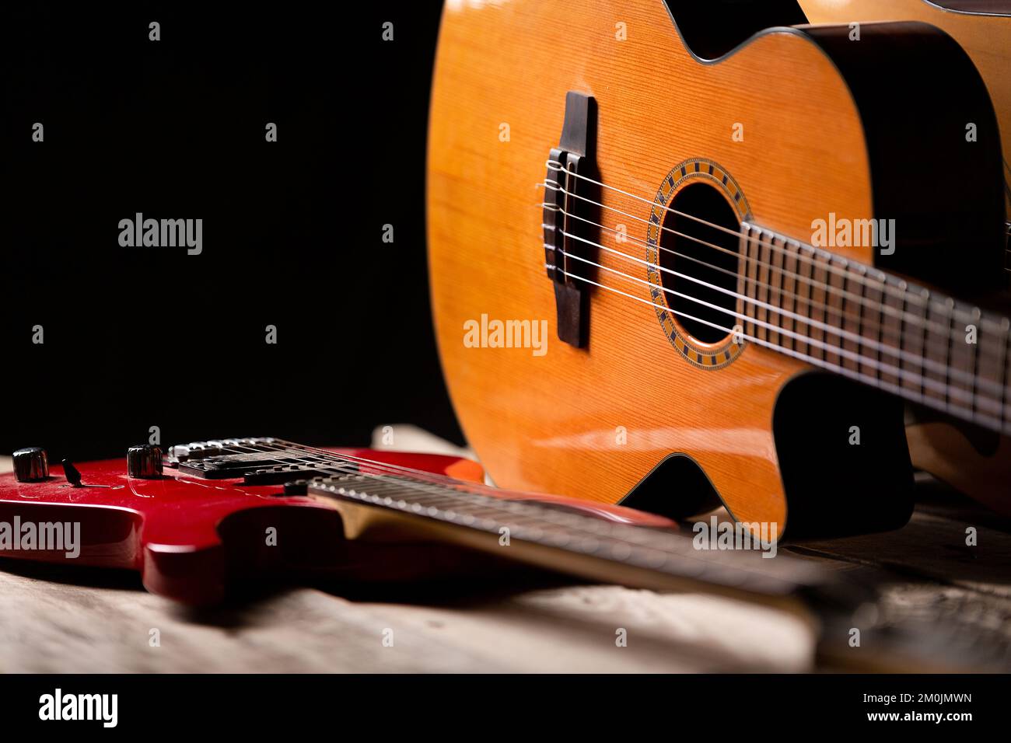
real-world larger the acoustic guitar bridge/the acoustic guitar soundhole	The acoustic guitar bridge
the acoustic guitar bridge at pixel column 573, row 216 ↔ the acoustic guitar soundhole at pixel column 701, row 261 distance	0.12 meters
